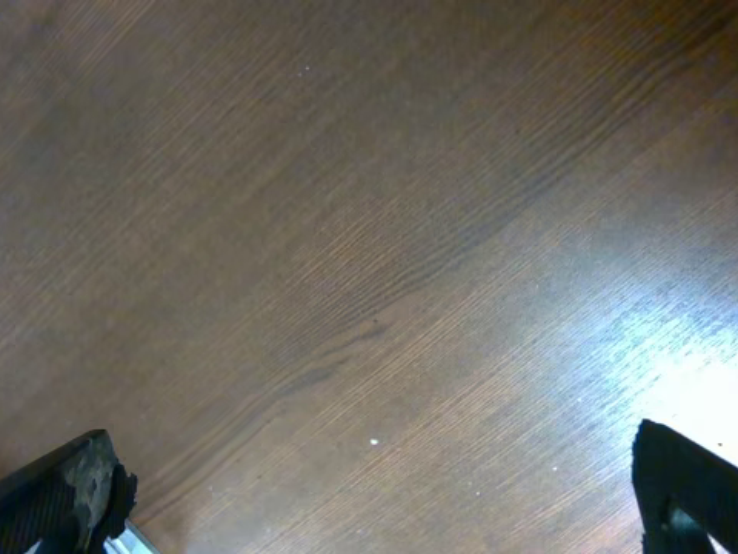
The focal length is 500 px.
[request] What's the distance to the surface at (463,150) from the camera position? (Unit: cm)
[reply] 33.9 cm.
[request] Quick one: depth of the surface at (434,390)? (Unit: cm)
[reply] Estimated at 36.0 cm.
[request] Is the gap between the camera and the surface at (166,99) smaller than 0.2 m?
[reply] No
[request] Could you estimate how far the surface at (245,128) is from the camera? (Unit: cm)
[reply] The depth is 34.2 cm.
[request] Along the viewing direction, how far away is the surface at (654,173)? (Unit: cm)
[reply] The surface at (654,173) sits about 33.6 cm away.
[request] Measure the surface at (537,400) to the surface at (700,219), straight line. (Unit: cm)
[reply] I'd say 16.5 cm.
